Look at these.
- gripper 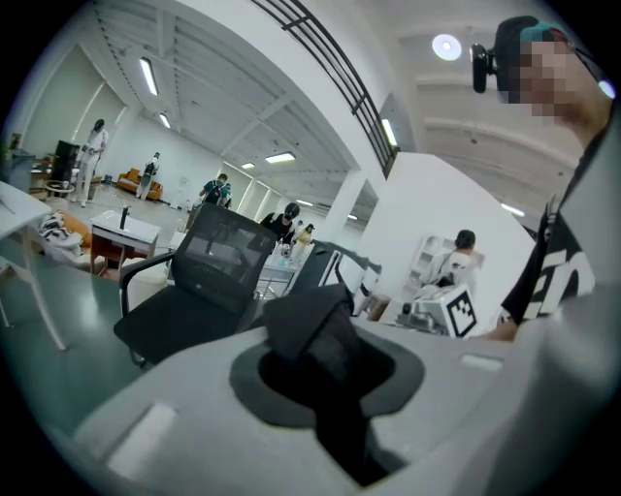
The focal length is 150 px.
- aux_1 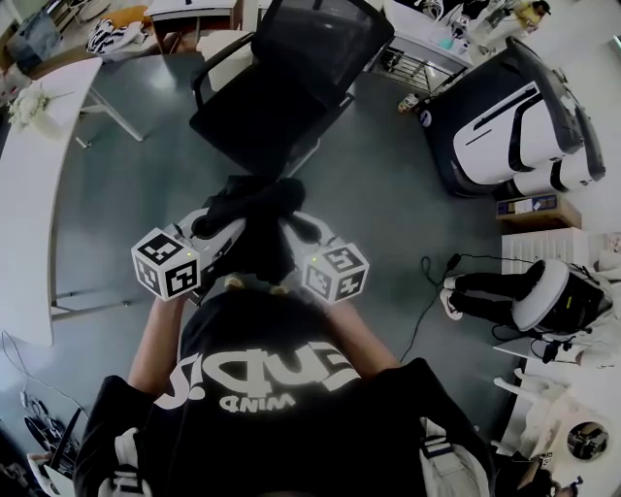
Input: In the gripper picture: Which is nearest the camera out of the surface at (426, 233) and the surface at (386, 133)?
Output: the surface at (426, 233)
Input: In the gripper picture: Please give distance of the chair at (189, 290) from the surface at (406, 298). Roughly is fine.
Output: 2.6 m
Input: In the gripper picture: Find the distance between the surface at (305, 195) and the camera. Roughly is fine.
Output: 5.4 m
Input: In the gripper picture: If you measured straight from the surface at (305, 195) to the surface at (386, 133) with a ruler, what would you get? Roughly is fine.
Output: 3.5 m
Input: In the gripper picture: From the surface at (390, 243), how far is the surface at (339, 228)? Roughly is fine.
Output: 1.0 m
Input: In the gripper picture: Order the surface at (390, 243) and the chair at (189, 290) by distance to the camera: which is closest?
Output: the chair at (189, 290)
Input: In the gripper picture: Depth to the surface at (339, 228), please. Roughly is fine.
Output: 2.5 m
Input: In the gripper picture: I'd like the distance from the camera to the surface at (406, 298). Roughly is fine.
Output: 2.0 m
